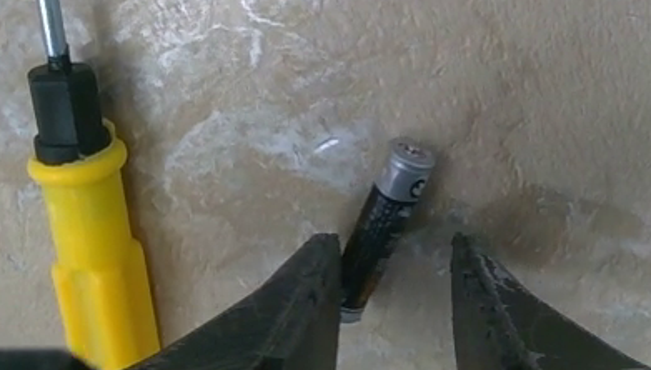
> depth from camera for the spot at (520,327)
9.2cm
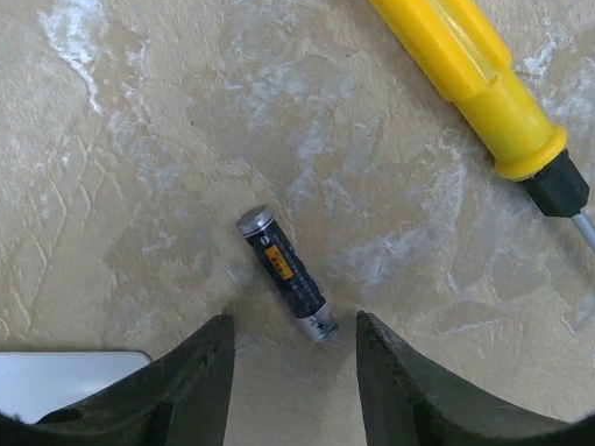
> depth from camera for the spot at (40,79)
12.9cm
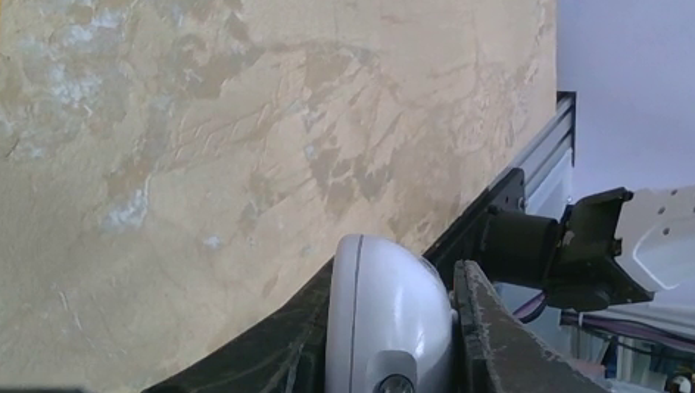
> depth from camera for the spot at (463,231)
51.5cm
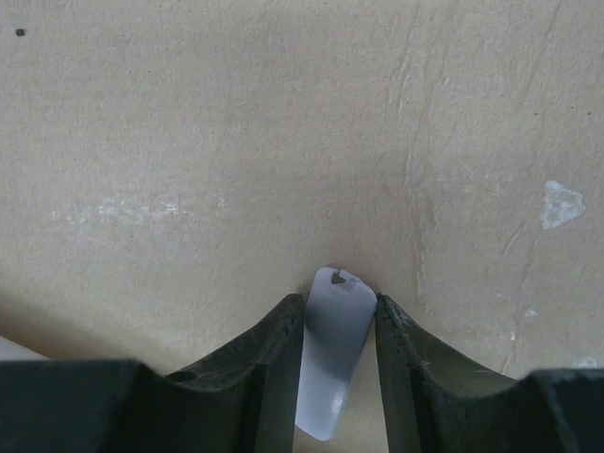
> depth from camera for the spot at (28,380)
3.4cm
